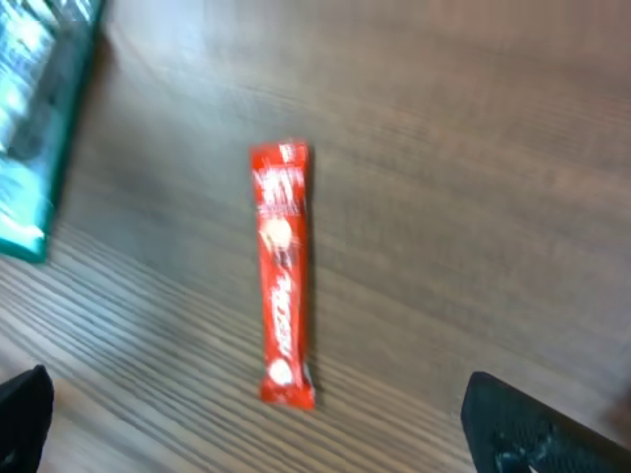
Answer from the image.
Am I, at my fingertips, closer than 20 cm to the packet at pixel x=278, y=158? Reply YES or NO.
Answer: YES
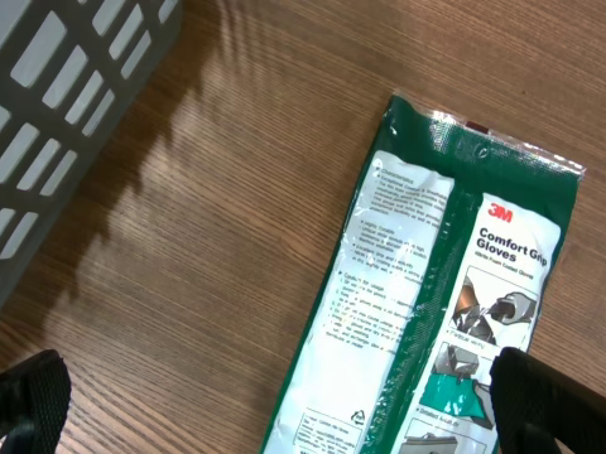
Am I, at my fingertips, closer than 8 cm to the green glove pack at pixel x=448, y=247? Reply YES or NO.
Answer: NO
